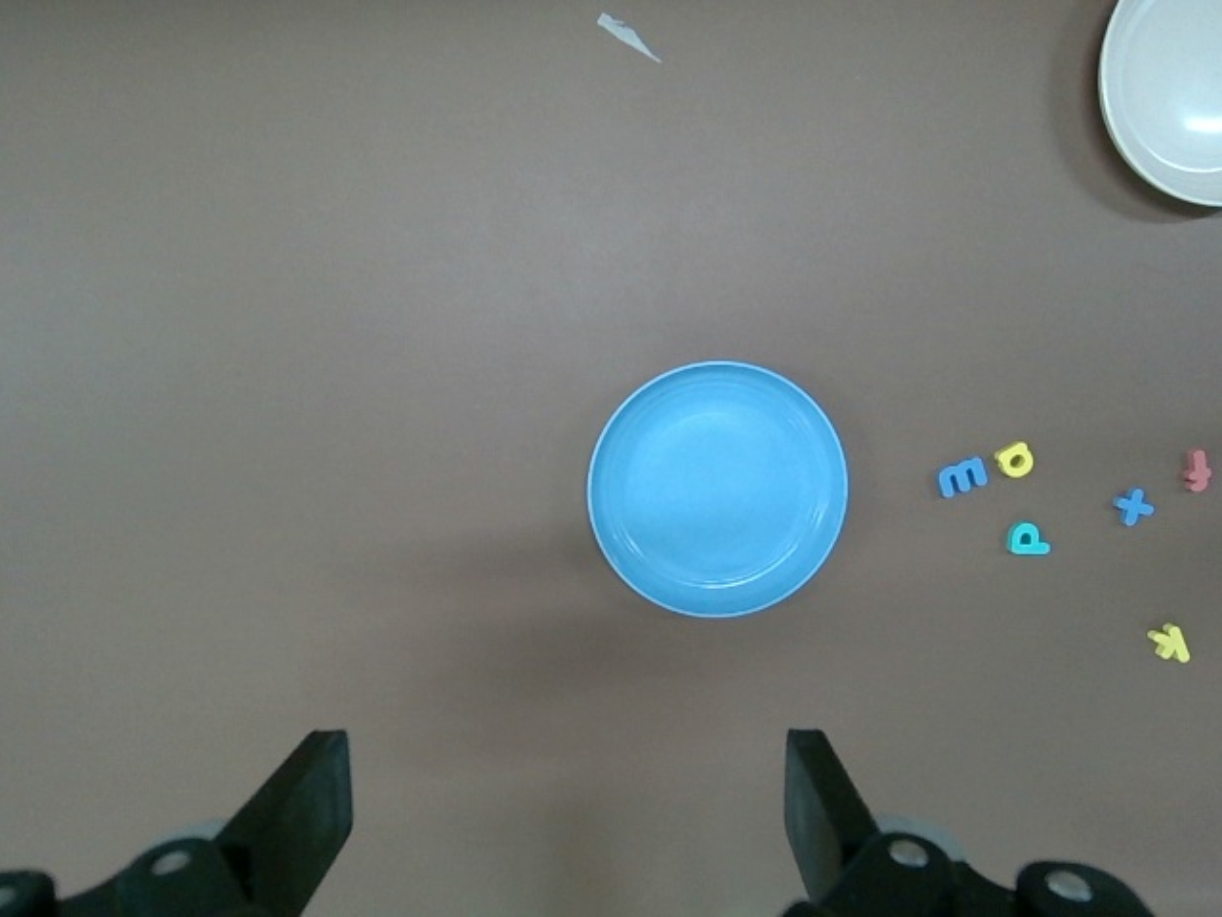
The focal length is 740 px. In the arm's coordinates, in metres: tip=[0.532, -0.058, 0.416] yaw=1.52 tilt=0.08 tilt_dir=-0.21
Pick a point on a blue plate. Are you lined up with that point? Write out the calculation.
Blue plate: pixel (718, 472)
Spot straight below the gripper: (610, 459)
Offset right in the image: about 0.085 m
Offset up in the image: about -0.014 m
Image right, in the arm's axes = (cos(yaw), sin(yaw)) = (cos(1.52), sin(1.52)) = (0.051, 0.999)
Image up, in the arm's axes = (-sin(yaw), cos(yaw)) = (-0.999, 0.051)
Move = offset right * image right + offset up * image up = 0.085 * (0.051, 0.999) + (-0.014) * (-0.999, 0.051) = (0.018, 0.084) m
New position = tip + move = (0.532, -0.058) + (0.018, 0.084) = (0.550, 0.026) m
Length of the move = sqrt(0.018^2 + 0.084^2) = 0.086 m
Lined up (within 0.02 m)? 0.086 >= 0.02, so no
